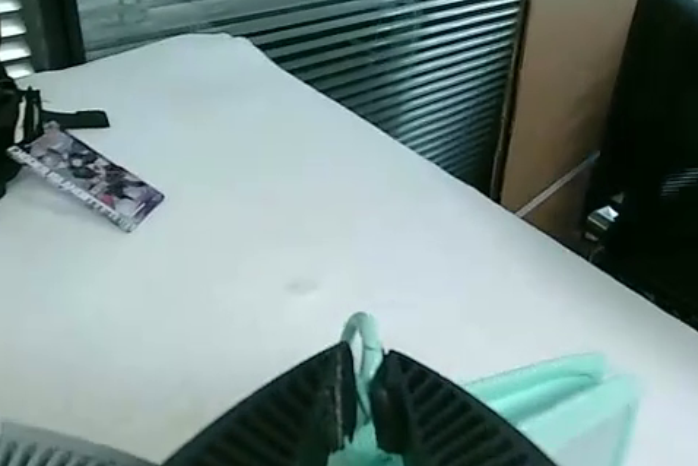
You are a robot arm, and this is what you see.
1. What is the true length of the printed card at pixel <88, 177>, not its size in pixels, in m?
0.103 metres
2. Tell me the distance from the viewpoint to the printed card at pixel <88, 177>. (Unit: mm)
517 millimetres
